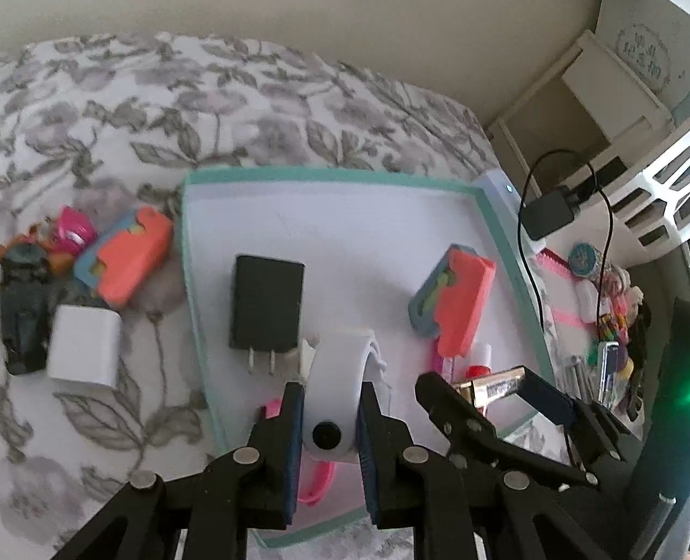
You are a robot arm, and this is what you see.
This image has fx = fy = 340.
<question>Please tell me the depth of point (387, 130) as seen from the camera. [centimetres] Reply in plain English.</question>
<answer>I'd estimate 35.1 cm.</answer>
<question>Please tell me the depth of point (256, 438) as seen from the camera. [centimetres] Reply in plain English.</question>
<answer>I'd estimate 8.3 cm.</answer>
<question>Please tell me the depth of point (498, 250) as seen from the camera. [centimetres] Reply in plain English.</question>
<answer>I'd estimate 32.3 cm.</answer>
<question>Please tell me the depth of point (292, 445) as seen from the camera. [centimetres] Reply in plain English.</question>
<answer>I'd estimate 8.2 cm.</answer>
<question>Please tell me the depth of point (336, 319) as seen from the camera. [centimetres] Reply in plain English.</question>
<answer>I'd estimate 22.8 cm.</answer>
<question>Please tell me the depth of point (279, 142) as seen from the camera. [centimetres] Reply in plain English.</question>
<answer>I'd estimate 27.1 cm.</answer>
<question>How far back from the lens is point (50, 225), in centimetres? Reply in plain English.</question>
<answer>Close to 14.0 cm.</answer>
